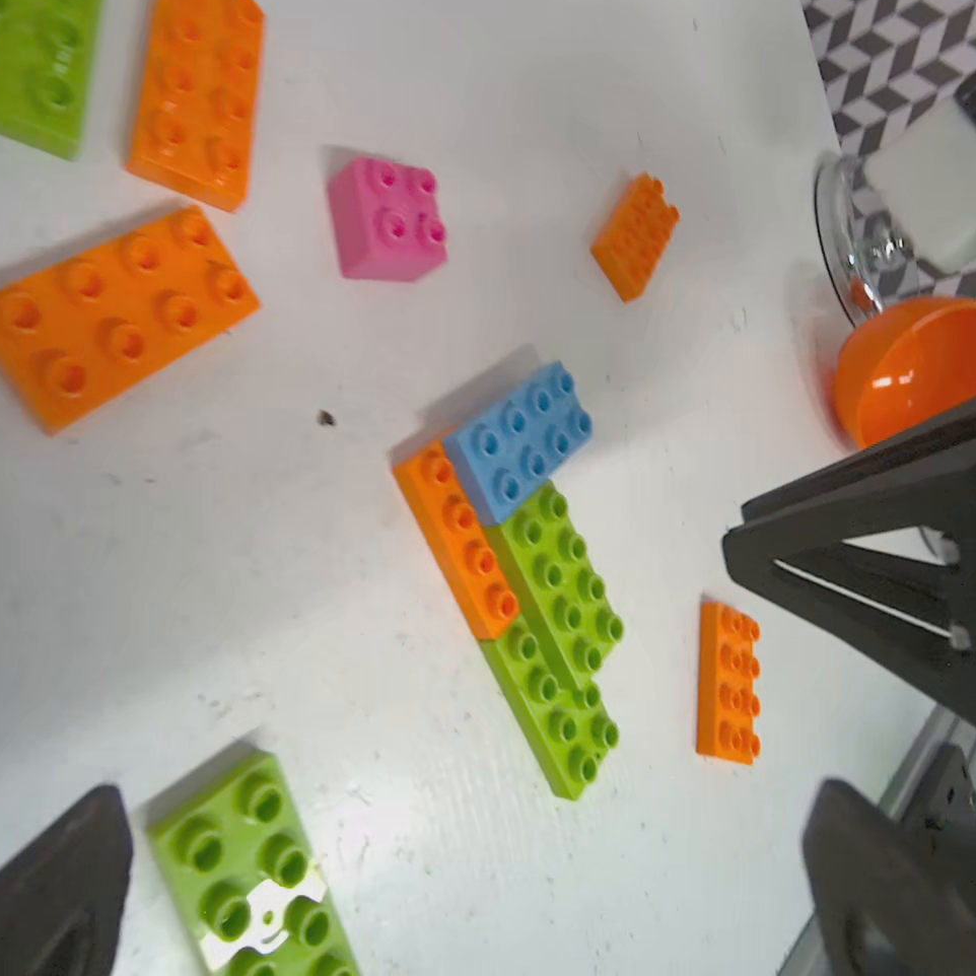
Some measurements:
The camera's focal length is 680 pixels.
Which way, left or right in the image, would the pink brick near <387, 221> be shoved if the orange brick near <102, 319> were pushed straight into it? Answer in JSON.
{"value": "right"}
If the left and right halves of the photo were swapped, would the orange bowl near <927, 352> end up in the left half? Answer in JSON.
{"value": "yes"}
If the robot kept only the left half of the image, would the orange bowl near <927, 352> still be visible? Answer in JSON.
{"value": "no"}
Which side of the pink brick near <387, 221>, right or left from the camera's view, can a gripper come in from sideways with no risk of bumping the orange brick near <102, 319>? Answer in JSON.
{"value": "right"}
